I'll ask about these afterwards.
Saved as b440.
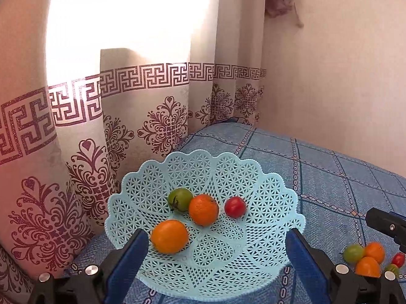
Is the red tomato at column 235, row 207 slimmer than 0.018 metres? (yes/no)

No

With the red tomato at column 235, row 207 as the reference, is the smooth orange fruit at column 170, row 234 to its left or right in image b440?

Left

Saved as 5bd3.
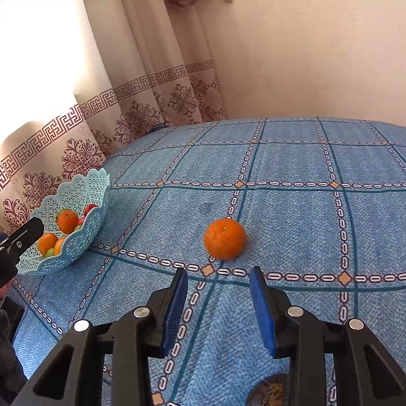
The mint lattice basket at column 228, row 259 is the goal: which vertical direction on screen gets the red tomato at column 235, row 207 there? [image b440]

Down

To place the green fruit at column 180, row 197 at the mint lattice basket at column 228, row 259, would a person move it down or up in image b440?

Down

